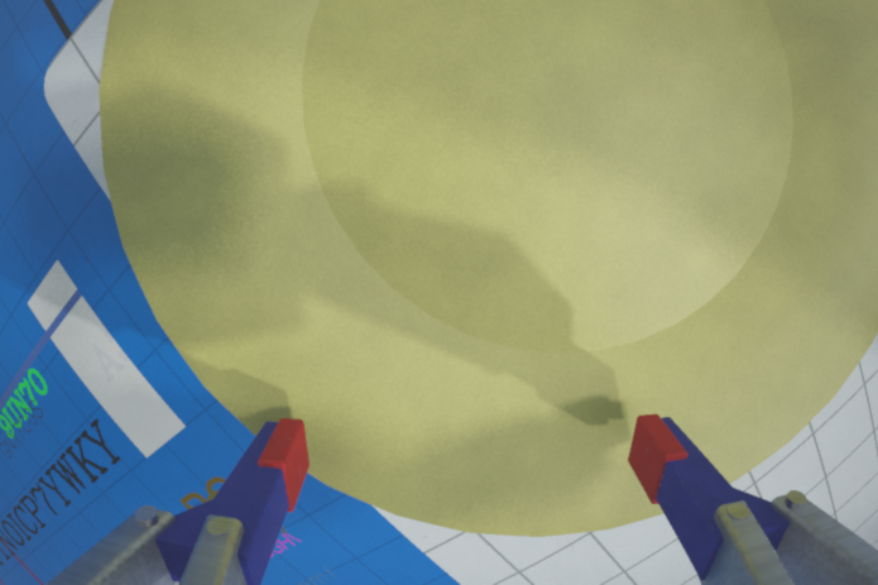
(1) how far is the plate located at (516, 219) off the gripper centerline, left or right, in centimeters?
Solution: 1.0 cm right
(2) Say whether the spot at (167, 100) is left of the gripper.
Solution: Yes
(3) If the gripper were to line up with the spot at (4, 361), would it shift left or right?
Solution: Left
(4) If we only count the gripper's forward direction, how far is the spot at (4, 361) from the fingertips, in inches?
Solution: Approximately 1.2 in
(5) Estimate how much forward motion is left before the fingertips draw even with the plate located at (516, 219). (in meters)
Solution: Approximately 0.021 m
